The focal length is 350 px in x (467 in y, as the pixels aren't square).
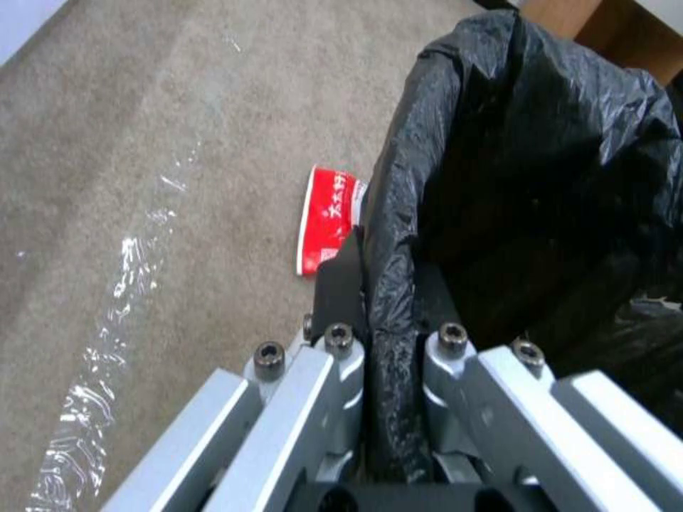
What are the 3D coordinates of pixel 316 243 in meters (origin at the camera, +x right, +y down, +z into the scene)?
(-0.034, -0.013, 0.483)

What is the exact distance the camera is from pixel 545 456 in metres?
0.060

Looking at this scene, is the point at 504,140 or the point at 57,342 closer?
the point at 504,140

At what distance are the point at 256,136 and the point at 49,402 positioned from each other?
0.372 meters

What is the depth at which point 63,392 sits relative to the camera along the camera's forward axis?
0.324 meters

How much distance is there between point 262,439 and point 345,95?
2.291 feet

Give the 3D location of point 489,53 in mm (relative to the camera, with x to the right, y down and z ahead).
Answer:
(53, -55, 124)

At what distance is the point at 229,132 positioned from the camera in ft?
1.787

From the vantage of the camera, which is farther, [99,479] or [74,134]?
[74,134]

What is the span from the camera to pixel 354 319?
96 mm

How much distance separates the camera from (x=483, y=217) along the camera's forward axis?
0.180 meters

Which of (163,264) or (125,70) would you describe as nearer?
(163,264)

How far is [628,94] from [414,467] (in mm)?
153

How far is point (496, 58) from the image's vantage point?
0.413 feet

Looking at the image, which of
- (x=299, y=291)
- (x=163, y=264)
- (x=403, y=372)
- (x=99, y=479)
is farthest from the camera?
(x=299, y=291)

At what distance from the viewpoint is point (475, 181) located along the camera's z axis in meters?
0.164

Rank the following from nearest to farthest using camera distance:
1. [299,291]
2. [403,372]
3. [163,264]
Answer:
[403,372] → [163,264] → [299,291]

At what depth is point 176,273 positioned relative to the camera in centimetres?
41.6

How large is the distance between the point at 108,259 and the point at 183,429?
40.0cm

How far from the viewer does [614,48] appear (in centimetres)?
131.9

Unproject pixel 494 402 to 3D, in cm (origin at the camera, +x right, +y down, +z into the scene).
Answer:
(3.2, 2.3, 7.3)

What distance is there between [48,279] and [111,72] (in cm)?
26.6

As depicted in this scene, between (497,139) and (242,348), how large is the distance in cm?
33.9
